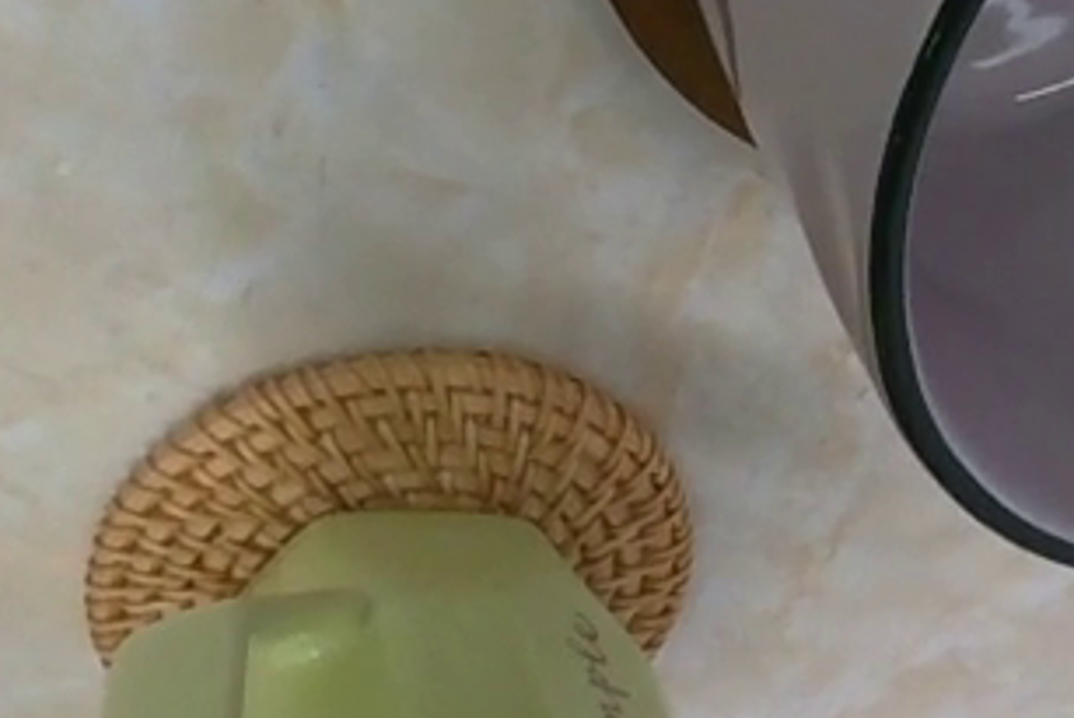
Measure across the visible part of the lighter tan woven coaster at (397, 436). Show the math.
Physical size ≈ 9.1 cm
Opposite edges: (108, 506), (682, 499)
Apparent size = √((682 - 108)² + (506 - 499)²) = 574 px
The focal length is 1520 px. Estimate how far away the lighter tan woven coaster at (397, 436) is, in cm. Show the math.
Depth = focal length · physical size / apparent size = 1520 · 9.1 / 574 = 24.1 cm
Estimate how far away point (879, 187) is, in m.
0.105
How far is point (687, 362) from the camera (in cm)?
23.9
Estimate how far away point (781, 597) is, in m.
0.285
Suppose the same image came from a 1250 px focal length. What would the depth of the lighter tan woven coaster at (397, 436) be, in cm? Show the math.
Depth = focal length · physical size / apparent size = 1250 · 9.1 / 574 = 19.8 cm
